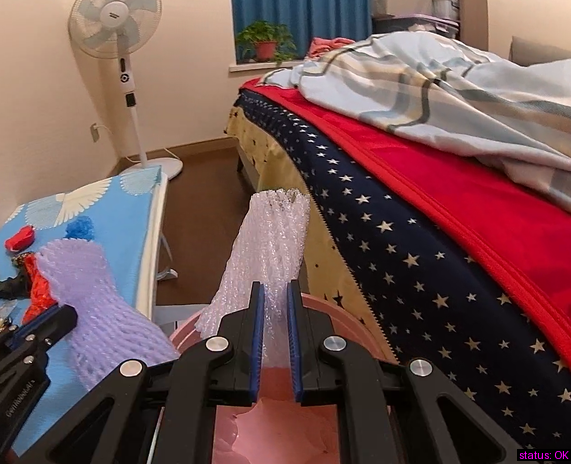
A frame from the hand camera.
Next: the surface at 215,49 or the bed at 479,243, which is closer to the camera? bed at 479,243
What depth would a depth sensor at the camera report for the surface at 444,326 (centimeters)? 17.1
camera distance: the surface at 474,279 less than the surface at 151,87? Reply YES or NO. YES
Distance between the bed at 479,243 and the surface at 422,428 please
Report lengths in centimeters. 16.1
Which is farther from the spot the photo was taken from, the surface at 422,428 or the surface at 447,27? surface at 447,27
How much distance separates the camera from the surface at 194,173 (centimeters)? 140.2
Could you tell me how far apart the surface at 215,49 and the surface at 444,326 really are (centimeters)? 161.8
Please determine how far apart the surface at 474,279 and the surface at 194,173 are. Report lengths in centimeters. 142.6
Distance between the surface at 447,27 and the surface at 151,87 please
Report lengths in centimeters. 222.2
